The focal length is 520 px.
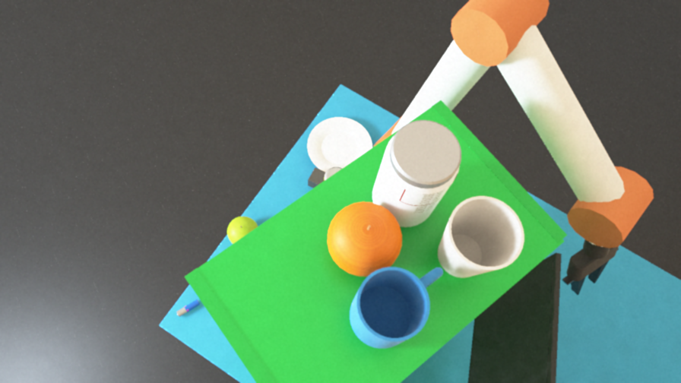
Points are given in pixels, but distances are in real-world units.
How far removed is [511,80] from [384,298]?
37.0 cm

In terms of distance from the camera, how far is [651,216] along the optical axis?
2.288 meters

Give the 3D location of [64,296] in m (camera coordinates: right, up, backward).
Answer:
(-1.080, -0.413, -2.021)

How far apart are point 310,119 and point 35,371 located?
148.2 cm

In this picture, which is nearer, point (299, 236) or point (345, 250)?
point (345, 250)

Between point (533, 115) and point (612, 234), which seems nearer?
point (533, 115)

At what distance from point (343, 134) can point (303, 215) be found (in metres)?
0.718

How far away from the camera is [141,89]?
2370 mm

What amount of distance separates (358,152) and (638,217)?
661 millimetres

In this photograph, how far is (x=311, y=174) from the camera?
48.48 inches

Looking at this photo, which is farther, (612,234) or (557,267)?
(612,234)

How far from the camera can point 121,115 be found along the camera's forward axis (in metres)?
2.317

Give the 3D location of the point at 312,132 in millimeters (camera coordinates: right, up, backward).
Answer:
(-70, 148, -1298)

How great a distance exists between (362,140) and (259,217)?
32.1 centimetres

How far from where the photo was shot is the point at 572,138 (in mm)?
749

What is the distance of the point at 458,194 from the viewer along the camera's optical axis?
640mm

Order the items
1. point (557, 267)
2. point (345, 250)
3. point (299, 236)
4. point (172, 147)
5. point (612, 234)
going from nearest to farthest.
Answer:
1. point (345, 250)
2. point (299, 236)
3. point (557, 267)
4. point (612, 234)
5. point (172, 147)

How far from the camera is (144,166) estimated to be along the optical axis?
223.5 cm

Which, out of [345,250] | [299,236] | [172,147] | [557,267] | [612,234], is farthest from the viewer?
[172,147]

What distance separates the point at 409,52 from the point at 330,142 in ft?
4.578

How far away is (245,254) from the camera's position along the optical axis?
1.960ft

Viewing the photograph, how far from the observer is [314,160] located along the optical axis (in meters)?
1.271

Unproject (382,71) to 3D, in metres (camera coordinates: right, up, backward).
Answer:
(0.203, 0.580, -2.481)
